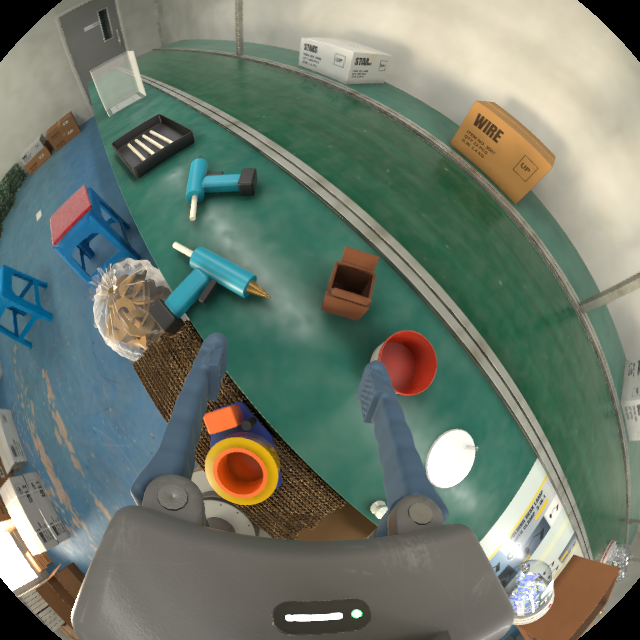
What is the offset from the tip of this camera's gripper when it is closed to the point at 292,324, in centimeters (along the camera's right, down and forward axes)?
(-2.4, -2.8, 19.5)

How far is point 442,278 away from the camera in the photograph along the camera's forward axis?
42.8 cm

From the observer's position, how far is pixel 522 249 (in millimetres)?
504

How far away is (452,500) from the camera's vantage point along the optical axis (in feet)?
1.013

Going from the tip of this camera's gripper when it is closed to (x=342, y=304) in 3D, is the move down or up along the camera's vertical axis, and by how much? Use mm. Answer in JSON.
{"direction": "up", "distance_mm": 56}

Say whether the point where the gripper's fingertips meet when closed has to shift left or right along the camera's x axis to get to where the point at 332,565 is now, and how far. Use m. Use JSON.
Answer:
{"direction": "right", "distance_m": 0.020}

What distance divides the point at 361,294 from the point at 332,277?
0.261 ft

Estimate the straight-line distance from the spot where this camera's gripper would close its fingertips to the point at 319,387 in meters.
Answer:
0.185

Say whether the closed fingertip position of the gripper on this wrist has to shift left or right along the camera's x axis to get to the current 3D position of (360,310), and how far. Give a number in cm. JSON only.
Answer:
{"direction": "right", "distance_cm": 7.4}

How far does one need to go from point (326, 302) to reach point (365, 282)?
7.0 cm

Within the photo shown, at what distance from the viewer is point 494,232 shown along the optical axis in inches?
19.65

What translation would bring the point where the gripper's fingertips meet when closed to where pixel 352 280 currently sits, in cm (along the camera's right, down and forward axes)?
(6.7, -9.5, 19.9)

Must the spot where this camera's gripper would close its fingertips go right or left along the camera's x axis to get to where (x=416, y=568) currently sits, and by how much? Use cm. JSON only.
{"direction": "right", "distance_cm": 4.0}

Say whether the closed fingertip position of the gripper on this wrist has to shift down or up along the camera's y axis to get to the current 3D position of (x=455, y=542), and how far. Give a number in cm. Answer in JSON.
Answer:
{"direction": "down", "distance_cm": 2.4}

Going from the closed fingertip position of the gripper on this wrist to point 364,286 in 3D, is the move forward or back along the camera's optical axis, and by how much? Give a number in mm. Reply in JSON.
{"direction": "forward", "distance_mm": 206}

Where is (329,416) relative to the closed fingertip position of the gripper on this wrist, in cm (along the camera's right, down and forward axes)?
(3.1, 10.3, 16.3)

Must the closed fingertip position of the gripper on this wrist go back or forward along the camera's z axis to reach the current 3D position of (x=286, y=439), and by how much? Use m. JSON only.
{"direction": "forward", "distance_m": 0.146}

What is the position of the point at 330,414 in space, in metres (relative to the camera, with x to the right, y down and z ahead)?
(0.015, 0.135, 0.336)

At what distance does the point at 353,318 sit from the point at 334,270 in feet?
0.274

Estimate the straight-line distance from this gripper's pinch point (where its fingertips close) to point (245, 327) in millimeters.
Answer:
209
